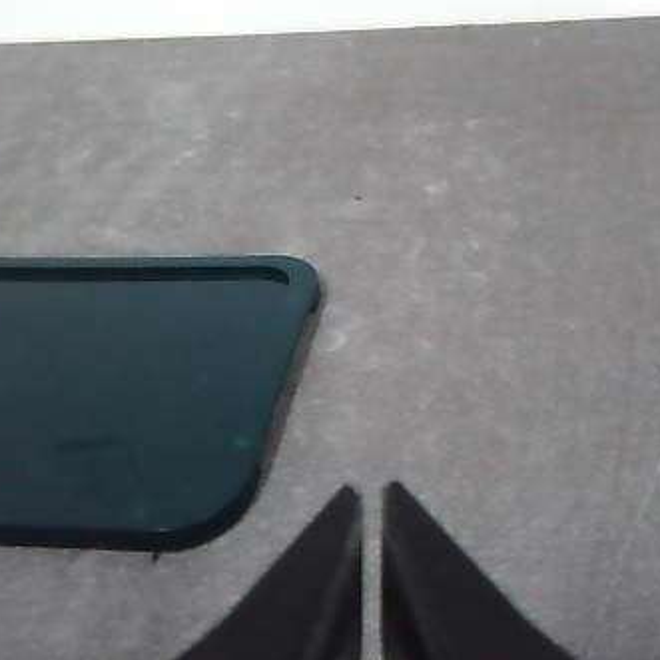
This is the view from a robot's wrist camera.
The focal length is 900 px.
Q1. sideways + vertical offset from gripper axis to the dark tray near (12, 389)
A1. Shift 5.3 in left and 3.3 in down.

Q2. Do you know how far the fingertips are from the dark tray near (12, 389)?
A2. 10.2 in away.

